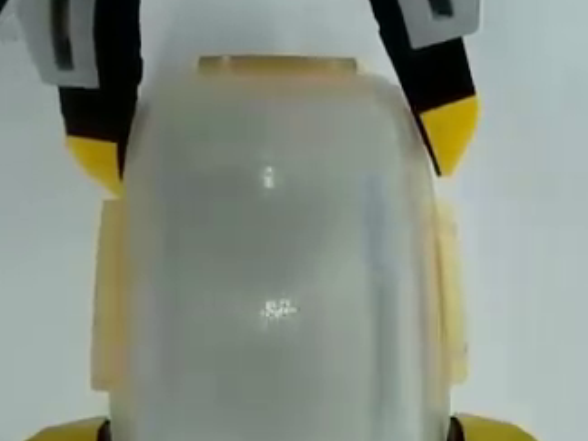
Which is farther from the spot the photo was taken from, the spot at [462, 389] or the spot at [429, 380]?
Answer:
spot at [462, 389]
